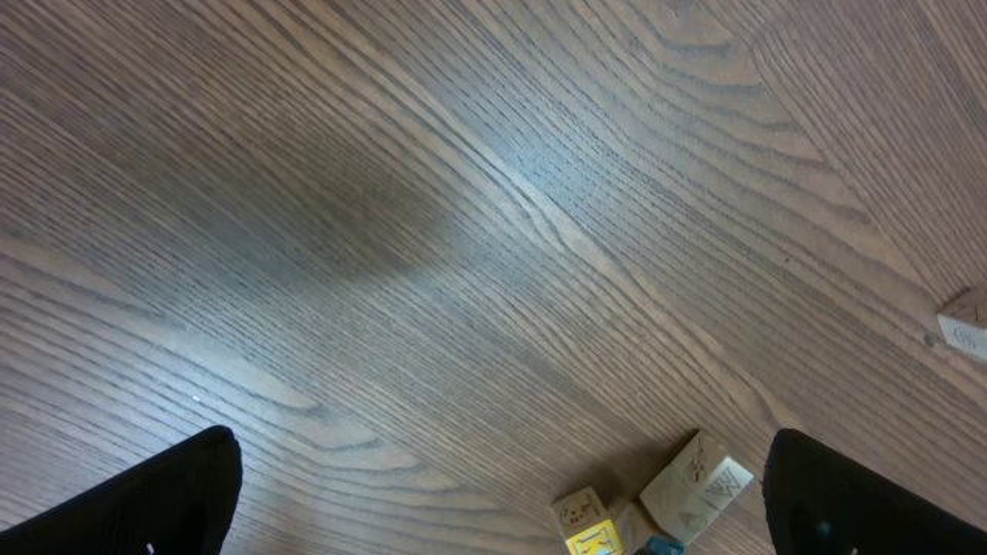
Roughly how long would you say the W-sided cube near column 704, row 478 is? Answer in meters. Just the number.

0.060

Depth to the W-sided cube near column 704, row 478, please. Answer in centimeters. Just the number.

30.1

